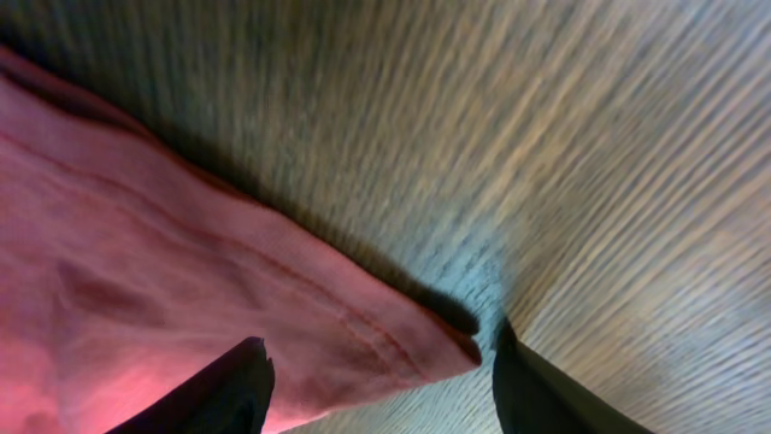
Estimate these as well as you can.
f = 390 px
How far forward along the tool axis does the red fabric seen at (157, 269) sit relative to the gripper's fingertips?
6 millimetres.
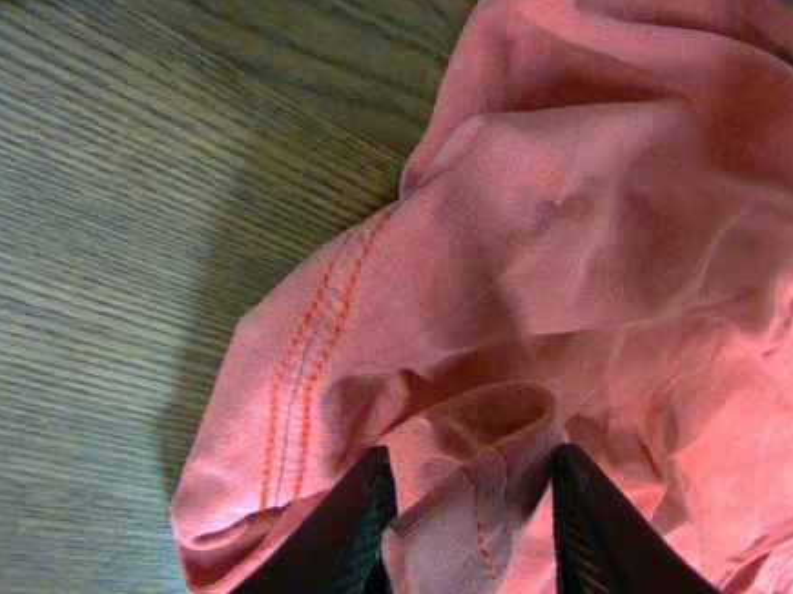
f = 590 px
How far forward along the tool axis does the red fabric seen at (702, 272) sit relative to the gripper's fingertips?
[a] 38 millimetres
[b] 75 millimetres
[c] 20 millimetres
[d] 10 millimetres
[b]
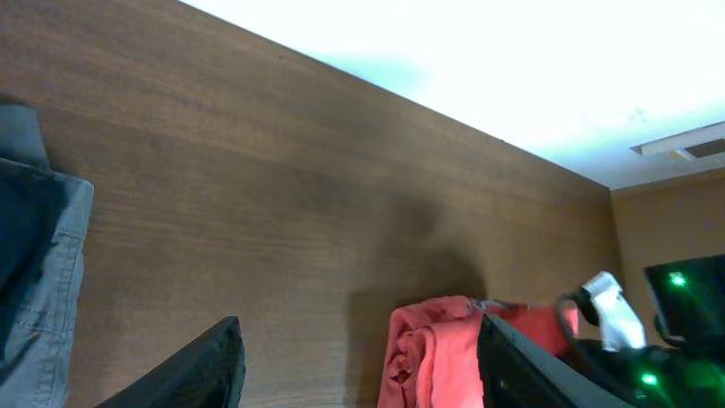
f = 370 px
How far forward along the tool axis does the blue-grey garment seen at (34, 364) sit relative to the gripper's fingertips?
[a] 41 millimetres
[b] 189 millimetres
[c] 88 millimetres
[c]
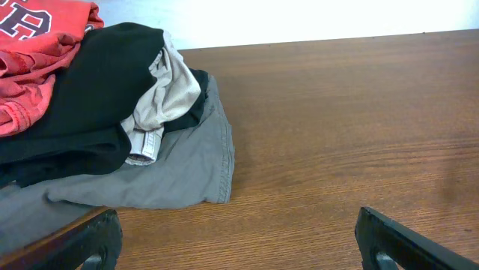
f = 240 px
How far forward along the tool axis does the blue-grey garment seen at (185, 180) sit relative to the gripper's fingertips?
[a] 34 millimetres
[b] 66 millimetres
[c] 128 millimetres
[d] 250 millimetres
[c]
